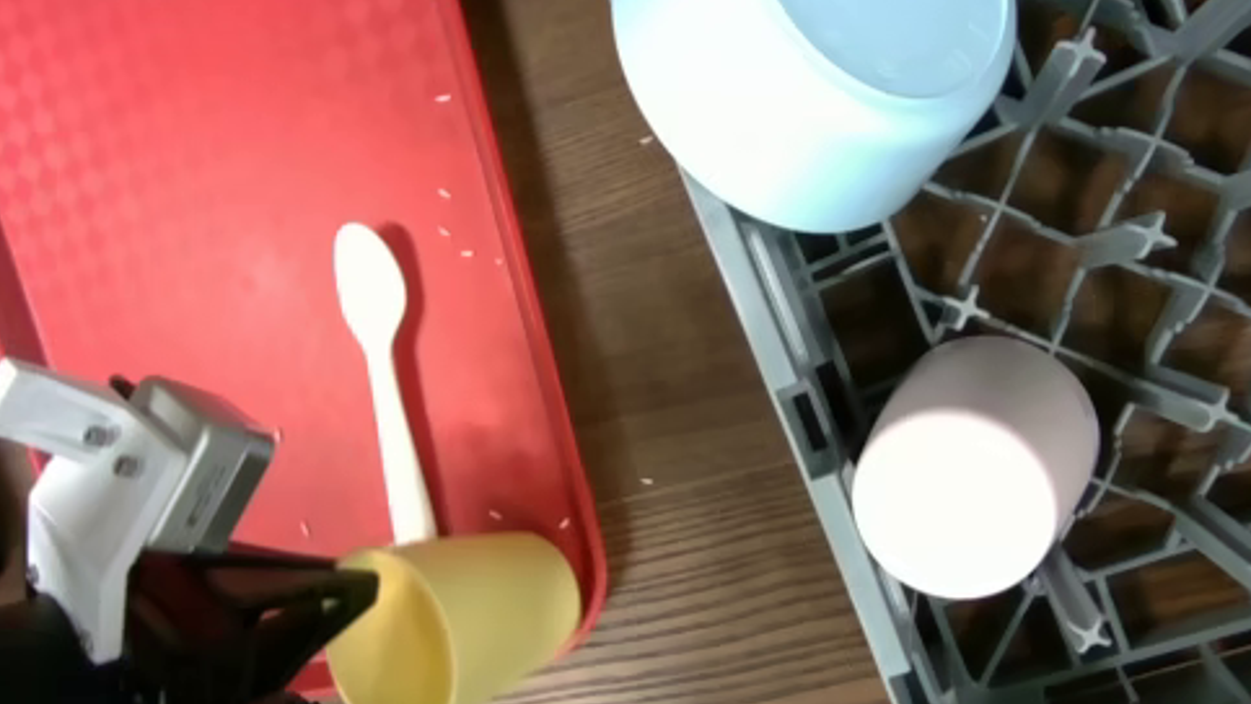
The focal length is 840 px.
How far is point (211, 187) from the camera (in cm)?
39.5
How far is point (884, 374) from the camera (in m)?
0.34
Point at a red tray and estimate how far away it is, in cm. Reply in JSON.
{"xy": [177, 112], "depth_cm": 39.3}
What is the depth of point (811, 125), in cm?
21.2
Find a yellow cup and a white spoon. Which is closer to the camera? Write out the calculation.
Yellow cup: pixel (470, 622), depth ≈ 30.0 cm
White spoon: pixel (366, 265), depth ≈ 37.2 cm
Comparison: 30.0 < 37.2
Closer: yellow cup
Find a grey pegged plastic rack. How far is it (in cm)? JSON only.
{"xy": [1234, 203], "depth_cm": 28.7}
